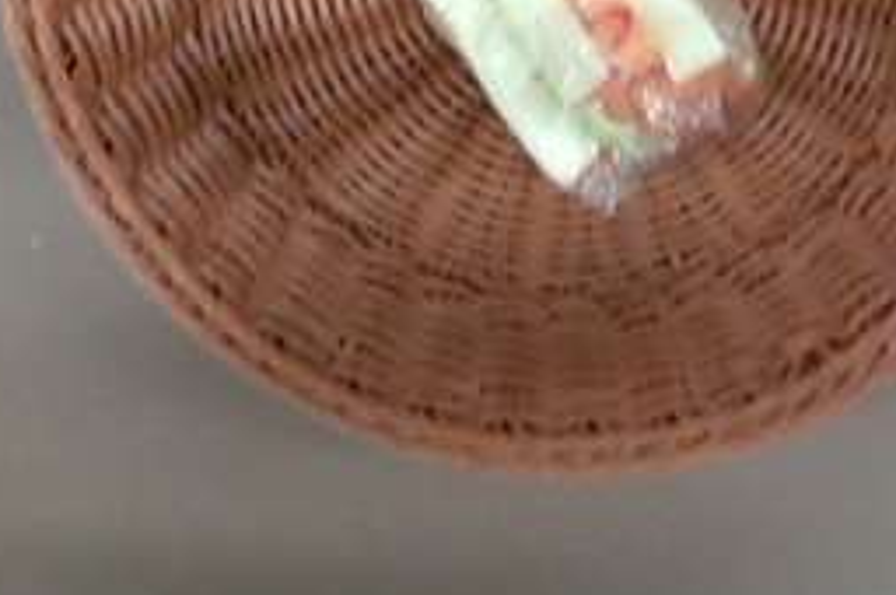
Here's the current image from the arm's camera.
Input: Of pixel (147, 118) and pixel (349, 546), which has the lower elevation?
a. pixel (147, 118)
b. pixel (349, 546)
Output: b. pixel (349, 546)
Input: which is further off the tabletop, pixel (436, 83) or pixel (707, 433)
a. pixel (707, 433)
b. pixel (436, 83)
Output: a. pixel (707, 433)
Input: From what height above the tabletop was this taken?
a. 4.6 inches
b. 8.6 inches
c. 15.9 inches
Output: c. 15.9 inches
